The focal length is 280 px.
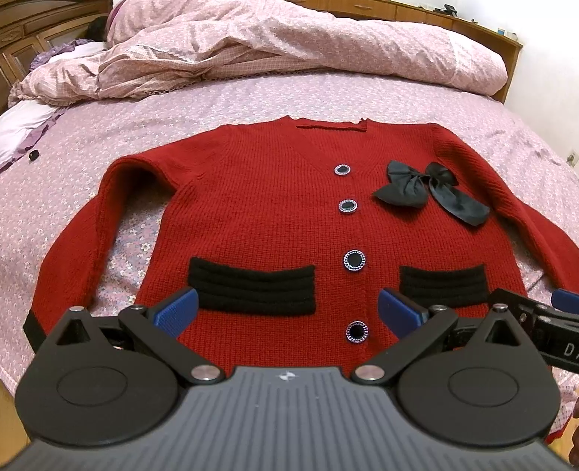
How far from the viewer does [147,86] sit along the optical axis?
58.8 centimetres

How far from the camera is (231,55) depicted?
59.9 centimetres

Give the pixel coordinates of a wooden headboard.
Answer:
(25, 40)

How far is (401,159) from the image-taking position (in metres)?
0.390

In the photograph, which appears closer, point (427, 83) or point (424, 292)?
point (424, 292)

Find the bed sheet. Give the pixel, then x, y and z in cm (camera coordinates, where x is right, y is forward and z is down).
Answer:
(102, 121), at (-44.9, 51.5, -26.8)

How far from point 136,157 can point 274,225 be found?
6.75 inches

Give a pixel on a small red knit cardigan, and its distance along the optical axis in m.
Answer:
(266, 214), 0.302 m

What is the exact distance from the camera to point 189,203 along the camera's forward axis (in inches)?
12.00

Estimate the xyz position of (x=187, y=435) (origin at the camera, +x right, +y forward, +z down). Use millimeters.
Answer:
(-19, 40, 38)

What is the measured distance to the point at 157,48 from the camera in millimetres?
568

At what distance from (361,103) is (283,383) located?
0.617 meters

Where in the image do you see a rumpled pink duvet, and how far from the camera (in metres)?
(288, 47), 0.621 metres

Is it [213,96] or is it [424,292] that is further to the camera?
[213,96]

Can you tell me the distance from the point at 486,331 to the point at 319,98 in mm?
597

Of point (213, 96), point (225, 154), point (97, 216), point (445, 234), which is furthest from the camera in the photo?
point (213, 96)

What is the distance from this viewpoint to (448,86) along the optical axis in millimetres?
716

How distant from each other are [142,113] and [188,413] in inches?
25.82

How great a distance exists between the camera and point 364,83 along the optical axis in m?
0.648

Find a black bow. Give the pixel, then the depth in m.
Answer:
[422,193], 0.331 m

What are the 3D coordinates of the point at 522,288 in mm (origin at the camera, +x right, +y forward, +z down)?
(275, 237, 66)

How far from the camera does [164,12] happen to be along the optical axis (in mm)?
821
